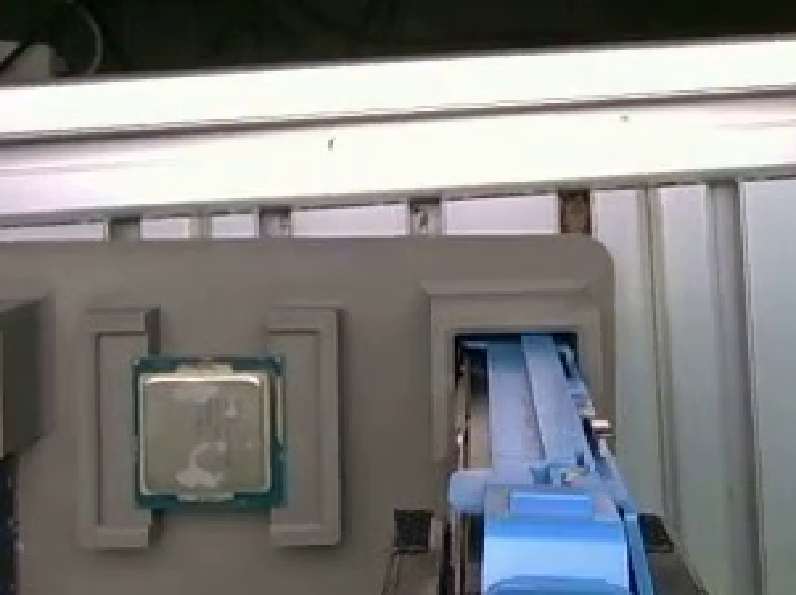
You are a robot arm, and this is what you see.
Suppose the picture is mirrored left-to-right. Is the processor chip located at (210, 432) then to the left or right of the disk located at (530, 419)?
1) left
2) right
2
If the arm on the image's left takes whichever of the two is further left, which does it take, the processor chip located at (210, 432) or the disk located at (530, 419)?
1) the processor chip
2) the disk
1
